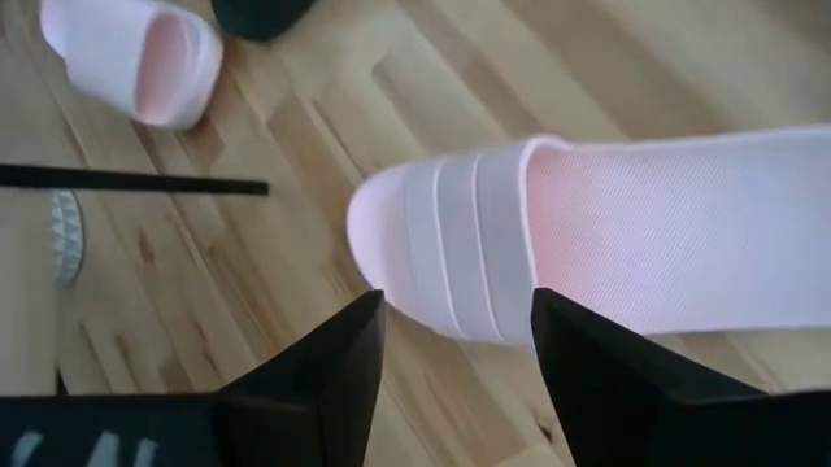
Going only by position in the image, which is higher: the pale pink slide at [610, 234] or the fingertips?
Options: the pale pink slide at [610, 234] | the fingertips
the pale pink slide at [610, 234]
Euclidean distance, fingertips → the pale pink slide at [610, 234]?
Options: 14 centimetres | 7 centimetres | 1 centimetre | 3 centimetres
14 centimetres
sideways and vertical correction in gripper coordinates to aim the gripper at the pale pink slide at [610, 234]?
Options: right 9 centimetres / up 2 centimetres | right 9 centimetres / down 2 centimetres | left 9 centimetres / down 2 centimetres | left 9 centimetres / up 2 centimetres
right 9 centimetres / down 2 centimetres
